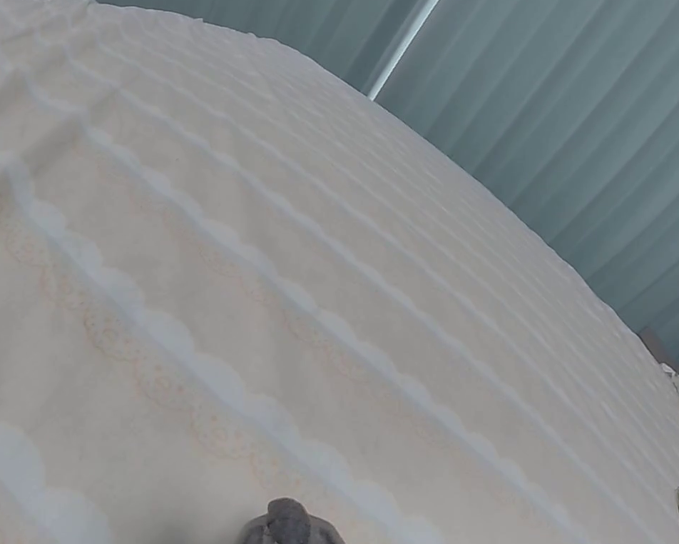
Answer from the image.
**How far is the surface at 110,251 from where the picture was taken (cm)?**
15.2 centimetres, roughly.

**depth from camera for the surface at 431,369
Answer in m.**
Looks like 0.228 metres.

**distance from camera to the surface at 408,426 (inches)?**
7.1 inches, roughly.

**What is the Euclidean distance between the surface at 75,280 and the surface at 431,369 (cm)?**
Estimated: 20.2 centimetres.

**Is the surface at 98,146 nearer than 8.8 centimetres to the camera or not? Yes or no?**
no

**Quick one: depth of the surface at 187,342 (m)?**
Depth: 0.142 metres.

